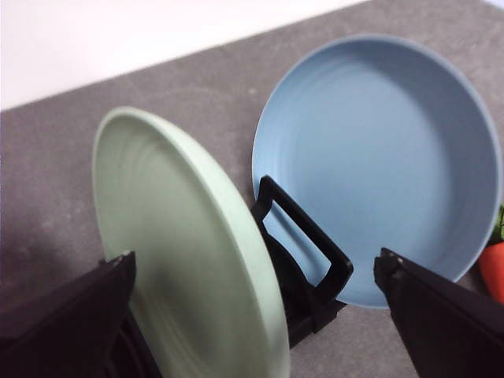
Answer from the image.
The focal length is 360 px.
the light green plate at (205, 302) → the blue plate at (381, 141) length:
17.7 centimetres.
